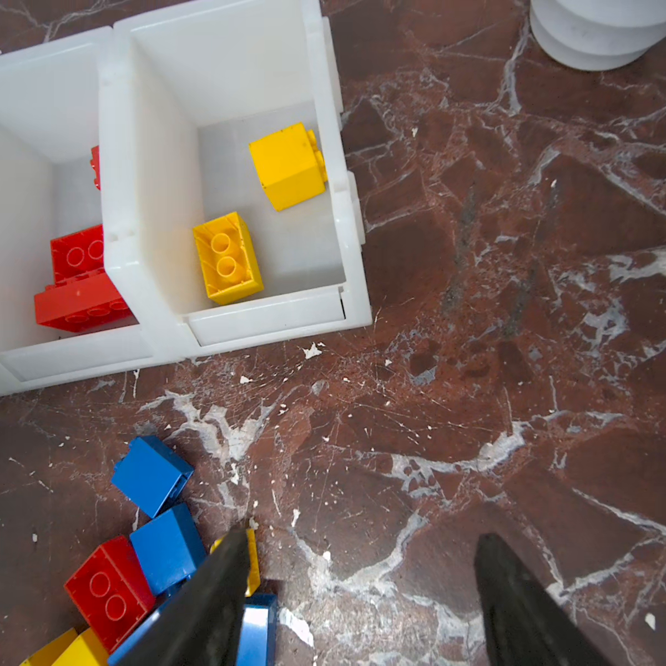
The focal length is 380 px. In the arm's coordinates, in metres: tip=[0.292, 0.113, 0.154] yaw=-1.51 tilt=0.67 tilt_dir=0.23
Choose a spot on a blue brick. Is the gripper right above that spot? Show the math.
Blue brick: pixel (150, 477)
Where the gripper would land: (385, 467)
Error right in the image ≈ -0.149 m
Error up in the image ≈ -0.005 m
Image right, in the arm's axes = (cos(yaw), sin(yaw)) = (cos(-1.51), sin(-1.51)) = (0.061, -0.998)
Image up, in the arm's axes = (-sin(yaw), cos(yaw)) = (0.998, 0.061)
Move = error right * image right + error up * image up = -0.149 * (0.061, -0.998) + (-0.005) * (0.998, 0.061) = (-0.014, 0.148) m
Target = tip + move = (0.292, 0.113) + (-0.014, 0.148) = (0.278, 0.261) m
Length of the move = sqrt((-0.014)^2 + 0.148^2) = 0.149 m
Lined up (within 0.02 m)? 0.149 >= 0.02, so no
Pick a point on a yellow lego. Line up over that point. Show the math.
Yellow lego: pixel (287, 158)
Where the gripper would land: (385, 467)
Error right in the image ≈ -0.058 m
Error up in the image ≈ 0.184 m
Image right, in the arm's axes = (cos(yaw), sin(yaw)) = (cos(-1.51), sin(-1.51)) = (0.061, -0.998)
Image up, in the arm's axes = (-sin(yaw), cos(yaw)) = (0.998, 0.061)
Move = error right * image right + error up * image up = -0.058 * (0.061, -0.998) + 0.184 * (0.998, 0.061) = (0.180, 0.069) m
Target = tip + move = (0.292, 0.113) + (0.180, 0.069) = (0.472, 0.182) m
Length of the move = sqrt(0.180^2 + 0.069^2) = 0.193 m
Already lined up (within 0.02 m)? 0.193 >= 0.02, so no
